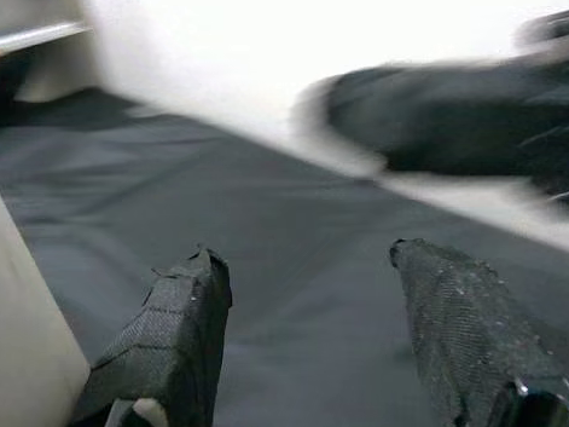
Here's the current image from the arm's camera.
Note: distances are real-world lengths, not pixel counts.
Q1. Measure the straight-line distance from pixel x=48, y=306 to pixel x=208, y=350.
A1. Around 1.0 in.

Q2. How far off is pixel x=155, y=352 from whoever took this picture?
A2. Around 2.6 in.

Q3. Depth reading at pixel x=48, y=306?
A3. Around 2.6 in.

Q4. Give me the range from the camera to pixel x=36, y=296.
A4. Around 2.5 in.

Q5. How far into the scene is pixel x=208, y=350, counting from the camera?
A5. Around 3.1 in.

